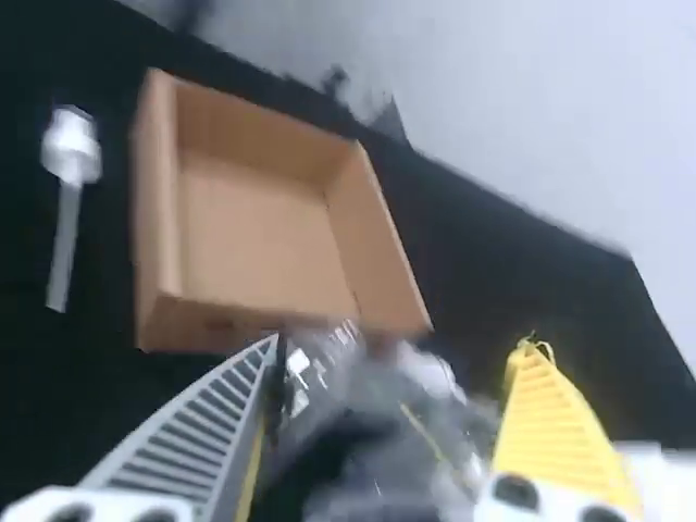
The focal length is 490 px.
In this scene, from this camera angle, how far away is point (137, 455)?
3.24 inches

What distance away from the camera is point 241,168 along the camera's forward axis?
1.196 feet

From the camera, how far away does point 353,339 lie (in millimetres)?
245

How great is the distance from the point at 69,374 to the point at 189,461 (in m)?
0.169

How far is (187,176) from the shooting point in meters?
0.331

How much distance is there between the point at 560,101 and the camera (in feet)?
2.748

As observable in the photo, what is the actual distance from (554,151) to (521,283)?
45.9cm

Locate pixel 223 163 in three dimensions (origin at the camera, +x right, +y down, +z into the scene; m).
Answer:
(-0.081, -0.065, 0.356)

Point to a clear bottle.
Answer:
(370,436)

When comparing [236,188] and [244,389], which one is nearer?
[244,389]

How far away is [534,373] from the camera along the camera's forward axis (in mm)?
108

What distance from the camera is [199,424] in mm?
93

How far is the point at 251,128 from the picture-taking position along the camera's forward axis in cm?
35.2

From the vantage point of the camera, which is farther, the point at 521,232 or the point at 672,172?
the point at 672,172

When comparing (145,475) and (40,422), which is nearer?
(145,475)

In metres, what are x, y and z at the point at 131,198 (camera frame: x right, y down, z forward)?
(-0.123, -0.034, 0.297)

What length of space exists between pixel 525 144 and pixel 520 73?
12.1 cm

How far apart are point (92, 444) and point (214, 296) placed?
0.101 m
